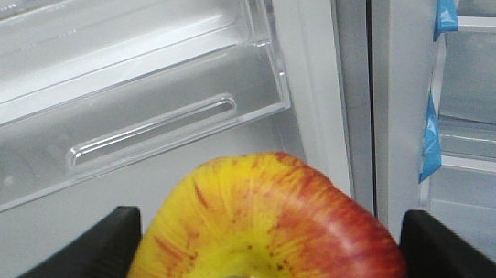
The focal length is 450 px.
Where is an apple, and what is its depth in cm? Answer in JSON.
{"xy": [265, 261], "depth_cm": 9.5}
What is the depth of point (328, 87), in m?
0.278
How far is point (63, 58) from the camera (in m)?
0.241
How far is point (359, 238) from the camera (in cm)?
9.6
